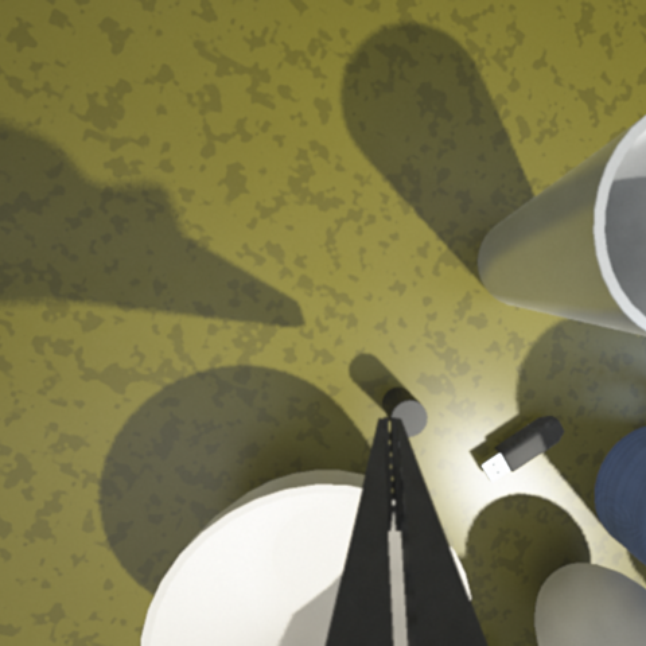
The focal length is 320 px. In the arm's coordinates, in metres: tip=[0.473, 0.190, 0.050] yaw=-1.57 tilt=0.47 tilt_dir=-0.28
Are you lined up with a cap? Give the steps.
Cap: at (405, 409)
Spot straight below the gripper: (370, 388)
Error right in the picture ≈ 0.013 m
Error up in the picture ≈ -0.003 m
Picture right, in the arm's axes = (cos(yaw), sin(yaw)) = (cos(-1.57), sin(-1.57)) = (0.001, -1.000)
Picture up, in the arm's axes = (-sin(yaw), cos(yaw)) = (1.000, 0.001)
Move = error right × picture right + error up × picture up = 0.013 × (0.001, -1.000) + (-0.003) × (1.000, 0.001) = (-0.003, -0.013) m
New position = tip + move = (0.473, 0.190) + (-0.003, -0.013) = (0.470, 0.177) m
Length of the move = √((-0.003)² + (-0.013)²) = 0.013 m
Lined up (within 0.02 m)? 0.013 < 0.02, so yes
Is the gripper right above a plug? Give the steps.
Plug: at (522, 447)
Spot straight below the gripper: (370, 388)
Error right in the picture ≈ 0.082 m
Error up in the picture ≈ -0.030 m
Picture right, in the arm's axes = (cos(yaw), sin(yaw)) = (cos(-1.57), sin(-1.57)) = (0.001, -1.000)
Picture up, in the arm's axes = (-sin(yaw), cos(yaw)) = (1.000, 0.001)
Move = error right × picture right + error up × picture up = 0.082 × (0.001, -1.000) + (-0.030) × (1.000, 0.001) = (-0.030, -0.082) m
New position = tip + move = (0.473, 0.190) + (-0.030, -0.082) = (0.443, 0.108) m
Length of the move = √((-0.030)² + (-0.082)²) = 0.087 m
Lined up (within 0.02 m)? 0.087 ≥ 0.02, so no
